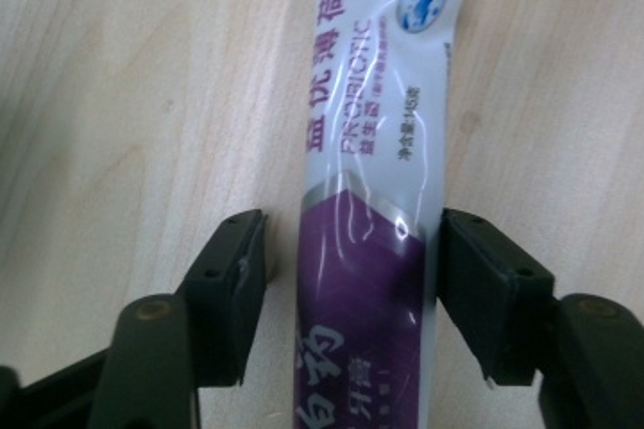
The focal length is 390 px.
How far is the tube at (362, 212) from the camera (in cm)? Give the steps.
Real size ≈ 2.9 cm
Edge pixels: (300, 208), (441, 219)
Apparent size = √((441 - 300)² + (219 - 208)²) = 141 px
Depth = focal length · real size / apparent size = 390 · 2.9 / 141 = 8.0 cm
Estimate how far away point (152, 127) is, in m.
0.11
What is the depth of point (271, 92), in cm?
11.1
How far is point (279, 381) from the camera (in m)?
0.11
